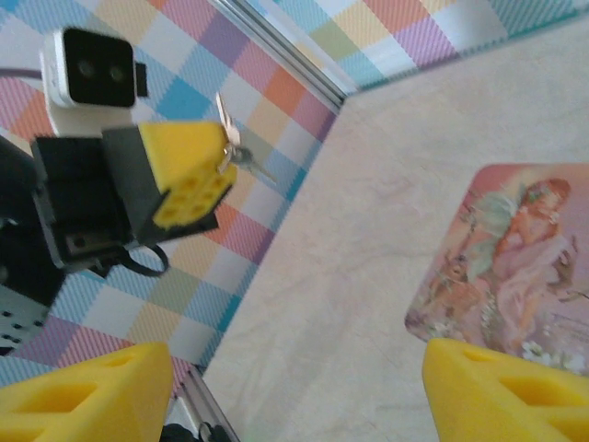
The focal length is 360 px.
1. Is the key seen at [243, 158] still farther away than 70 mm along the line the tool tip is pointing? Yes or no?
Yes.
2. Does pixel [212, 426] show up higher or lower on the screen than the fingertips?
Lower.
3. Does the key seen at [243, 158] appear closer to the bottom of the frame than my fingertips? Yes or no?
No.
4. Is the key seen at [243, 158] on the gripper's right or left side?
left
